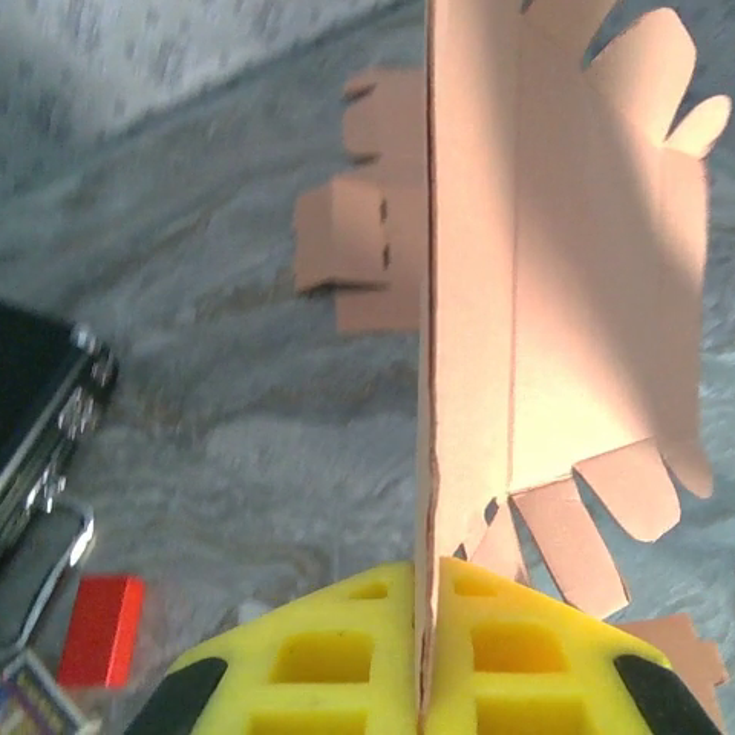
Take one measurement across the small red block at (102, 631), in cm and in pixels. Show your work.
Real size ≈ 3.7 cm
Edges: (70, 626), (135, 637)
Size in pixels = √((135 − 70)² + (637 − 626)²) = 66 px
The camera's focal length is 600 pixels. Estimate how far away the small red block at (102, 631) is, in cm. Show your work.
Distance from the camera = focal length × real size / size in pixels = 600 × 3.7 / 66 = 33.6 cm
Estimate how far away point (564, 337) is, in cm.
20.2
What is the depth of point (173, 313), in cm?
48.0
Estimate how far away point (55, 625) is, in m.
0.369
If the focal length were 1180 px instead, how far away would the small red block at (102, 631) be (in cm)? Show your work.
Distance from the camera = focal length × real size / size in pixels = 1180 × 3.7 / 66 = 66.2 cm
